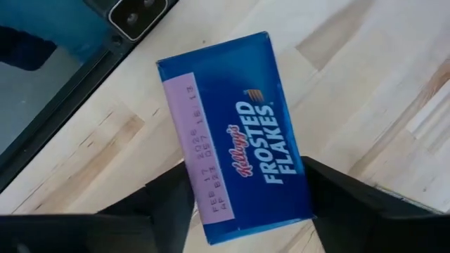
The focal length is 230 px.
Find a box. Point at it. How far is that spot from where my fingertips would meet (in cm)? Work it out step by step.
Where the fingertips would meet: at (251, 165), depth ≈ 10.9 cm
Box: at (221, 78), depth ≈ 8.0 cm
Forward = object depth - fingertip depth = 8.0 - 10.9 = -2.9 cm
Right of the fingertips ≈ -1.3 cm
Down from the fingertips ≈ -3.5 cm
Distance = sqrt(forward^2 + right^2 + down^2) = sqrt((-2.9)^2 + (-1.3)^2 + (-3.5)^2) = 4.7 cm
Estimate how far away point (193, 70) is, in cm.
8.0
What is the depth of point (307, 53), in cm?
20.5
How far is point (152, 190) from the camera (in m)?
0.07
